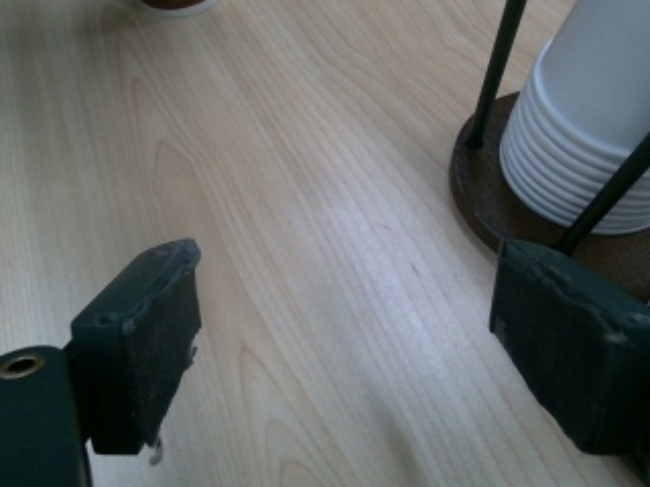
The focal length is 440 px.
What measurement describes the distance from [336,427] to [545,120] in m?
0.137

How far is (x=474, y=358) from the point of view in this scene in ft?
0.572

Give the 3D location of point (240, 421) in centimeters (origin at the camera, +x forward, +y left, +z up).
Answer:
(16.6, 3.2, -6.7)

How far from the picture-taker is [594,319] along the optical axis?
0.230 feet

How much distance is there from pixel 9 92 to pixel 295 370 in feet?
0.827

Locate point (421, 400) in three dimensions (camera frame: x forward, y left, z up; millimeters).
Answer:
(167, -36, -59)

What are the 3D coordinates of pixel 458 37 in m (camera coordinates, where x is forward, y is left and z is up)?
(0.270, -0.081, 0.125)

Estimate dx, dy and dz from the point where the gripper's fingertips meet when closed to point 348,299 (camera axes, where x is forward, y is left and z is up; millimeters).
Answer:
(76, -5, -17)

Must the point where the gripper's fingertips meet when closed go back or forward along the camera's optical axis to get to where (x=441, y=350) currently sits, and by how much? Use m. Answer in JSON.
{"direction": "forward", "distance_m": 0.064}

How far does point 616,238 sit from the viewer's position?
18.4 centimetres

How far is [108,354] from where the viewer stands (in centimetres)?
6.5

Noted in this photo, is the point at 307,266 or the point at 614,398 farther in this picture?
the point at 307,266

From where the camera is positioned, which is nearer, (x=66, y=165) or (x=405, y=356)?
(x=405, y=356)

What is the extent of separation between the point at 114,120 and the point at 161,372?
0.710ft

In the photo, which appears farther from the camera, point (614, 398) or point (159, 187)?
point (159, 187)

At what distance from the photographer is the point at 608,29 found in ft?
0.442

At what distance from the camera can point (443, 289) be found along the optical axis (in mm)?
189

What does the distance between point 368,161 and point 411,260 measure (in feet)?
0.194

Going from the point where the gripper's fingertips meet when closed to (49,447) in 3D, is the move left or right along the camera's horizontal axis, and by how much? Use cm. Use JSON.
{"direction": "left", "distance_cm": 3.7}

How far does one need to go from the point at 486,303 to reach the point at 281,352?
0.087 metres

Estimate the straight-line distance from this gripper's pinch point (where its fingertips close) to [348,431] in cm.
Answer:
8.0

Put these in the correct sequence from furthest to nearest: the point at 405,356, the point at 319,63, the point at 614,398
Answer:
the point at 319,63
the point at 405,356
the point at 614,398

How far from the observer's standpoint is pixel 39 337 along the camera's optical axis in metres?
0.186

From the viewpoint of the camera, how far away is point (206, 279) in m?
0.196

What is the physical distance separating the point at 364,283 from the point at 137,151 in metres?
0.144

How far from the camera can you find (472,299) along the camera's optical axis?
18.6 centimetres

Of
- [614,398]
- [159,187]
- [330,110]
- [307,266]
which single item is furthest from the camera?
[330,110]
